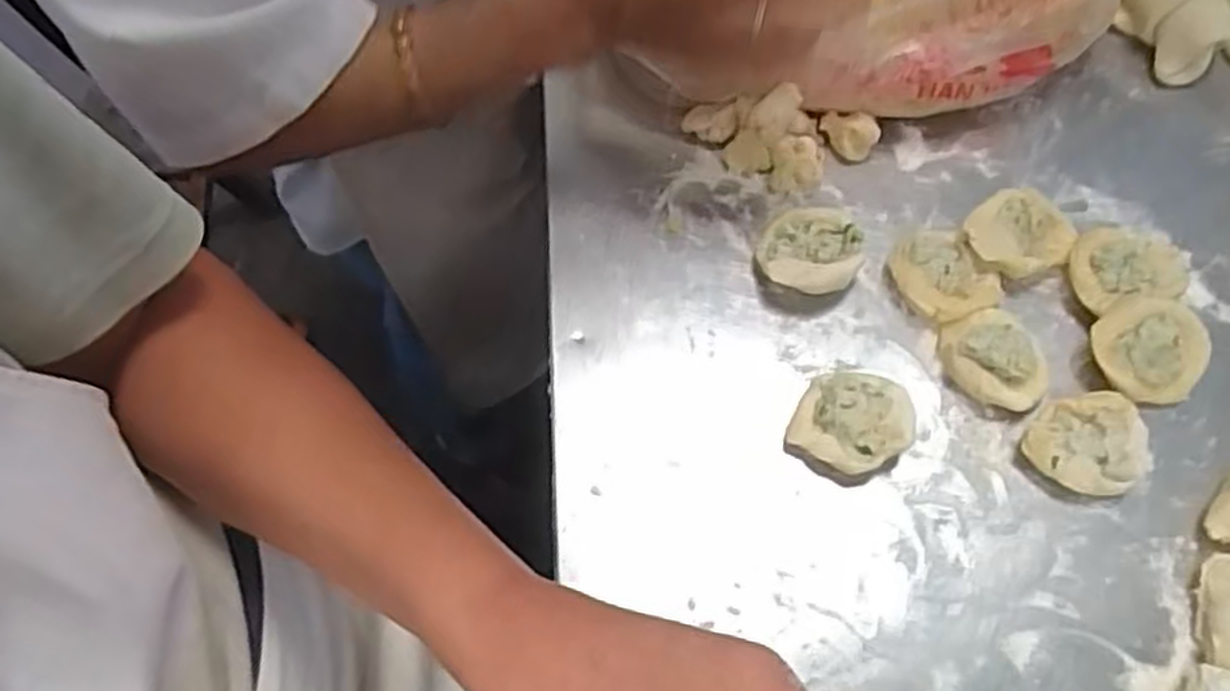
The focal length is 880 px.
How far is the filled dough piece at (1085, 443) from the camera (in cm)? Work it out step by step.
Endpoints: (1019, 443), (1148, 443)
Real span ≈ 6.5 cm
Span in the image = 1148 - 1019 = 129 px
Depth = focal length × real span / span in the image = 880 × 6.5 / 129 = 44.3 cm
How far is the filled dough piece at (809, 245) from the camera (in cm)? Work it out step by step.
Endpoints: (753, 257), (865, 256)
Real span ≈ 6.2 cm
Span in the image = √((865 - 753)² + (257 - 256)²) = 112 px
Depth = focal length × real span / span in the image = 880 × 6.2 / 112 = 48.7 cm
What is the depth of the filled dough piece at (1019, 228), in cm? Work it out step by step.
Endpoints: (997, 191), (1058, 266)
Real span ≈ 5.4 cm
Span in the image = √((1058 - 997)² + (266 - 191)²) = 97 px
Depth = focal length × real span / span in the image = 880 × 5.4 / 97 = 49.0 cm
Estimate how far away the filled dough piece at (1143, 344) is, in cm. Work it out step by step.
Endpoints: (1090, 348), (1211, 348)
Real span ≈ 6.3 cm
Span in the image = 1211 - 1090 = 121 px
Depth = focal length × real span / span in the image = 880 × 6.3 / 121 = 45.8 cm
